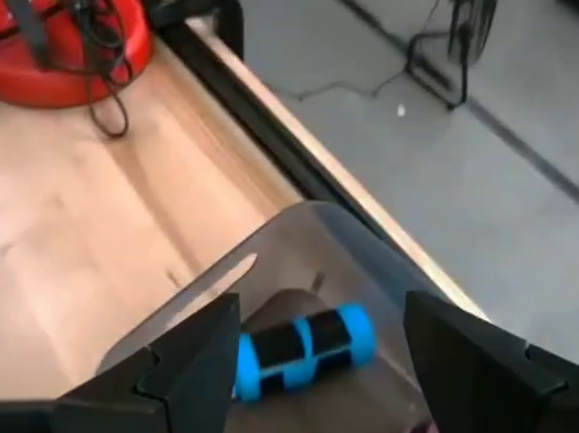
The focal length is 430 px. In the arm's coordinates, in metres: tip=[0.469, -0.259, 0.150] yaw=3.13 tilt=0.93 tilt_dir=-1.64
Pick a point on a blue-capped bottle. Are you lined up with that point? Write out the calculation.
Blue-capped bottle: pixel (302, 350)
Where the gripper would land if lowered vertically: (289, 413)
Gap right in the picture ≈ 0.005 m
Gap up in the picture ≈ 0.024 m
Picture right, in the arm's axes = (cos(yaw), sin(yaw)) = (cos(3.13), sin(3.13)) = (-1.000, 0.012)
Picture up, in the arm's axes = (-sin(yaw), cos(yaw)) = (-0.012, -1.000)
Move = gap right · picture right + gap up · picture up = 0.005 · (-1.000, 0.012) + 0.024 · (-0.012, -1.000) = (-0.005, -0.024) m
Target = tip + move = (0.469, -0.259) + (-0.005, -0.024) = (0.464, -0.283) m
Distance to move = √((-0.005)² + (-0.024)²) = 0.025 m
Lined up (within 0.02 m)? 0.025 ≥ 0.02, so no
